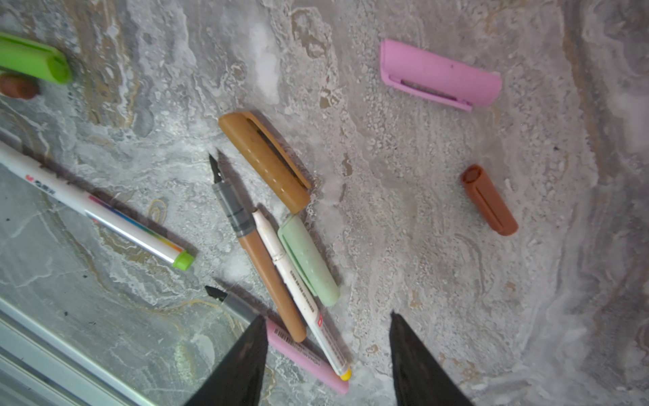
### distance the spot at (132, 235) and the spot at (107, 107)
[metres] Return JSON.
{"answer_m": 0.065}

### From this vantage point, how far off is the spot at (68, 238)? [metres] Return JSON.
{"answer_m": 0.139}

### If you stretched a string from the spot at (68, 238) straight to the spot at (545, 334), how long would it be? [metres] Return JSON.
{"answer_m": 0.322}

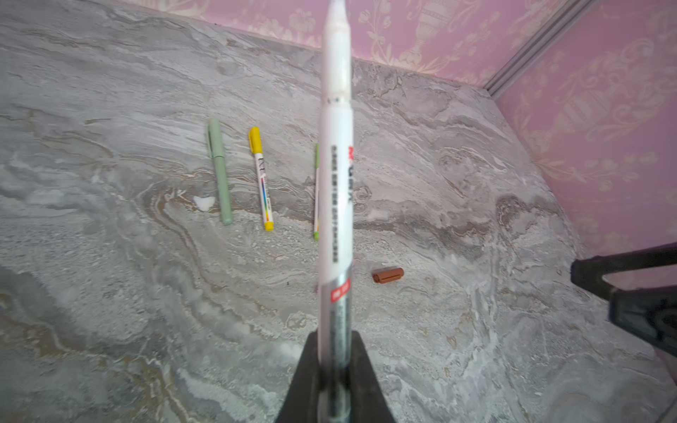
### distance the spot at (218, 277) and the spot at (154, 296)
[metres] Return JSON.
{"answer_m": 0.053}

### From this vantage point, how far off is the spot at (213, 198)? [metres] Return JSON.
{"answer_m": 0.274}

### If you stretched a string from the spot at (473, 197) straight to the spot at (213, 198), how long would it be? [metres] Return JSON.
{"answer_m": 0.435}

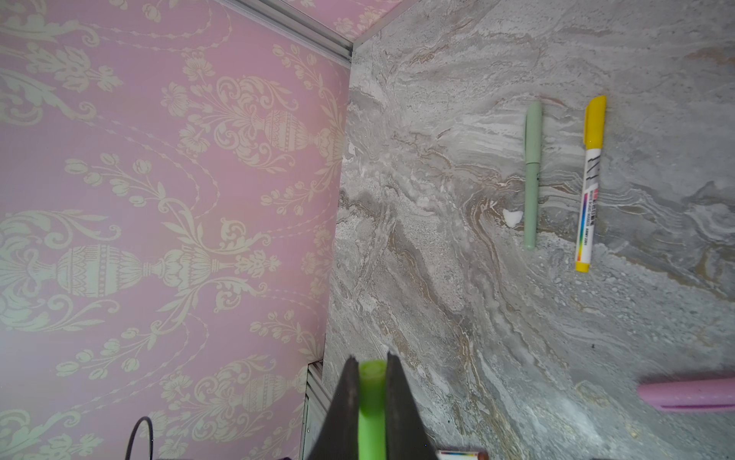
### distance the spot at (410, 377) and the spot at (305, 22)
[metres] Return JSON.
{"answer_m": 0.661}

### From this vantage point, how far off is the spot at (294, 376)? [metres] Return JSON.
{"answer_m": 0.637}

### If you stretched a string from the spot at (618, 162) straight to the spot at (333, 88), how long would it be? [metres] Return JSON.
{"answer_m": 0.568}

